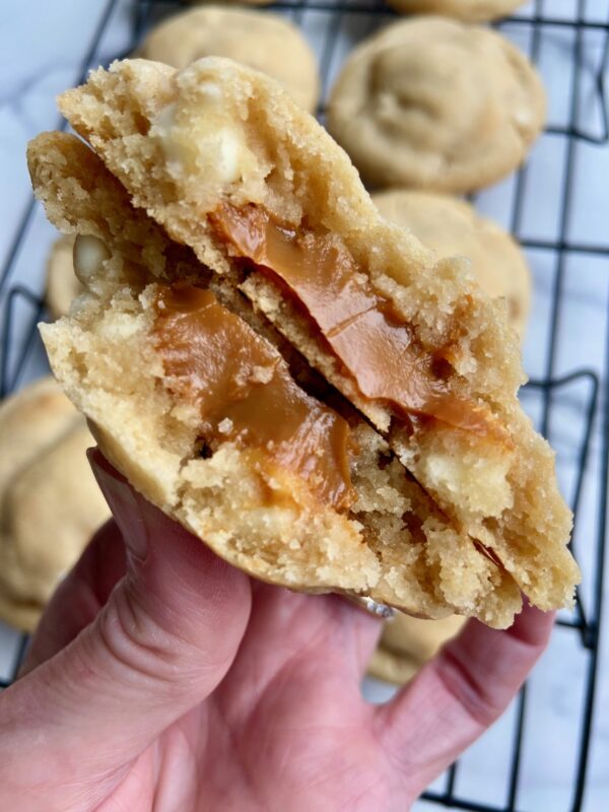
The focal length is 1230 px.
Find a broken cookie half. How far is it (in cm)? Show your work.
Position in the image: (292, 354)
Endpoints: (65, 94), (516, 610)
Apparent size = √((516 − 65)² + (610 − 94)²) = 685 px
Real size ≈ 10.1 cm
Depth = focal length × real size ÷ apparent size = 1230 × 10.1 ÷ 685 = 18.1 cm
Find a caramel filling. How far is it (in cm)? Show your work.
Position in the image: (351, 318)
Endpoints: (225, 204), (503, 437)
Apparent size = √((503 − 225)² + (437 − 204)²) = 363 px
Real size ≈ 5.4 cm
Depth = focal length × real size ÷ apparent size = 1230 × 5.4 ÷ 363 = 18.3 cm
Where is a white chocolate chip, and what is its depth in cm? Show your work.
Position in the image: (204, 138)
Endpoints: (165, 107), (247, 175)
Apparent size = √((247 − 165)² + (175 − 107)²) = 107 px
Real size ≈ 1.5 cm
Depth = focal length × real size ÷ apparent size = 1230 × 1.5 ÷ 107 = 17.2 cm
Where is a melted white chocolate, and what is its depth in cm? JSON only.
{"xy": [88, 257], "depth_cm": 18.7}
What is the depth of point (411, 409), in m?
0.18
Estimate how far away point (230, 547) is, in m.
0.17
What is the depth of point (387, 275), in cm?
18.5
